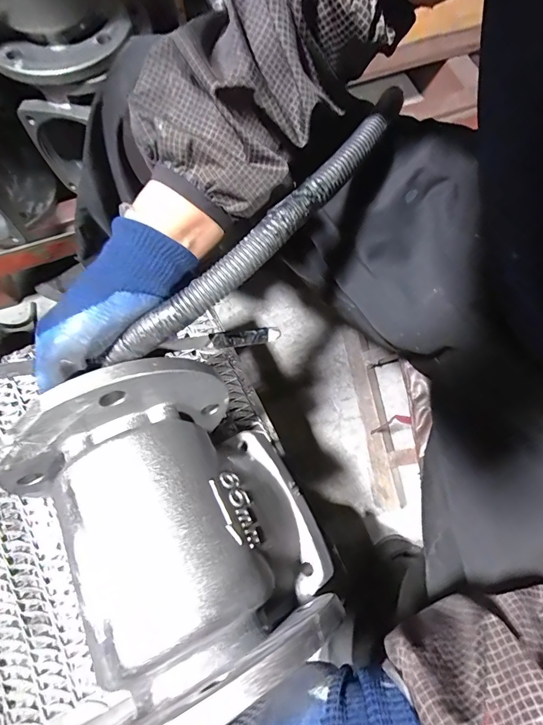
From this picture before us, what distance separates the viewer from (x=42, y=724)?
35.9 cm

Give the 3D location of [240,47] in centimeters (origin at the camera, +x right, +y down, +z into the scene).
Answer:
(-1.8, -18.0, 22.3)

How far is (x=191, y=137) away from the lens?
0.765ft

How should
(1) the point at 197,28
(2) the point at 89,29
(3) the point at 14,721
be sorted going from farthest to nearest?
(2) the point at 89,29, (3) the point at 14,721, (1) the point at 197,28

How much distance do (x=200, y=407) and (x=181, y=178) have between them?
178 millimetres

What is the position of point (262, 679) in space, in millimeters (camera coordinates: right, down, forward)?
(-4, 143, 176)

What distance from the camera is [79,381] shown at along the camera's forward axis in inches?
9.56

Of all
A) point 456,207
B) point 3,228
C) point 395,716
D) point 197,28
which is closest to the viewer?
point 395,716

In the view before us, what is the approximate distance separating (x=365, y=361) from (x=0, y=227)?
0.61 metres

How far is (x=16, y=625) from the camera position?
1.271 ft

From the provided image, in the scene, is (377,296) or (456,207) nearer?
(456,207)

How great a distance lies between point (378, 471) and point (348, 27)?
1.807ft

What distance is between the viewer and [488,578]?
9.65 inches

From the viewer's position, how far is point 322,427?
654 millimetres

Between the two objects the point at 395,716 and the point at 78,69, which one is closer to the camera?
the point at 395,716

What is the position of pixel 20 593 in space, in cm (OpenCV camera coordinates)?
(-25.5, 23.5, 39.5)

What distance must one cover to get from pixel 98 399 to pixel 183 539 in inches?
4.05

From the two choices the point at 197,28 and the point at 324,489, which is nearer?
the point at 197,28

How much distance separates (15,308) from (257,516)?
0.64m

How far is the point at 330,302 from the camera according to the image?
39.5cm

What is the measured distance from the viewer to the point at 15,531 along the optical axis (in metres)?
0.41

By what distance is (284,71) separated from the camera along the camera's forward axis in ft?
0.81

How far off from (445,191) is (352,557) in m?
0.48
